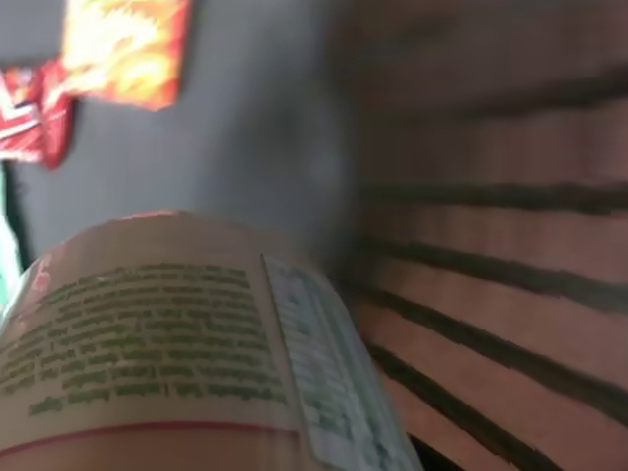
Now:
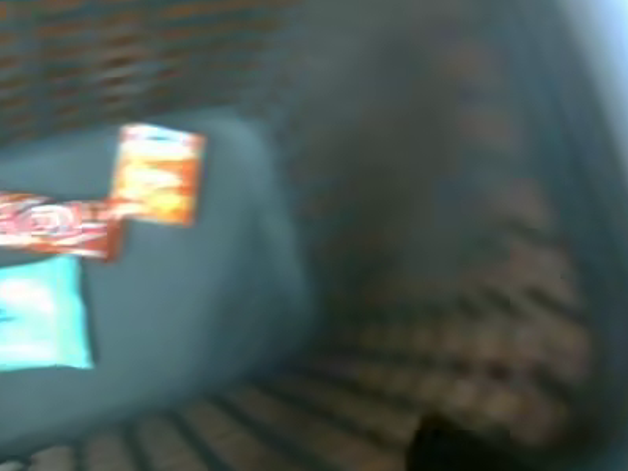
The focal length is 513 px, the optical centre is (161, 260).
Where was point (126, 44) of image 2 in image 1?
out of view
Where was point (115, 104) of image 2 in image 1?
out of view
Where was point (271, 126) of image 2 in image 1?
out of view
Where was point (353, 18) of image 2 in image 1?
out of view
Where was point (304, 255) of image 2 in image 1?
[348, 160]
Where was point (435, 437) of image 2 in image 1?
on the gripper
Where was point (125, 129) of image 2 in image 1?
out of view
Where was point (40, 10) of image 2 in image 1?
out of view
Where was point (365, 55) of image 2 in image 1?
out of view
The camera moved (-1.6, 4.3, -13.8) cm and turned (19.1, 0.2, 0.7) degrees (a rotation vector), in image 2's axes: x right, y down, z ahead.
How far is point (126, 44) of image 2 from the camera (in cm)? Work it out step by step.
Same point in image 1: out of view, so can't triangulate
Depth by eye ≈ 32.5 cm
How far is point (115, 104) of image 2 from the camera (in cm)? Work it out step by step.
Same point in image 1: out of view, so can't triangulate
Depth by eye ≈ 40.2 cm
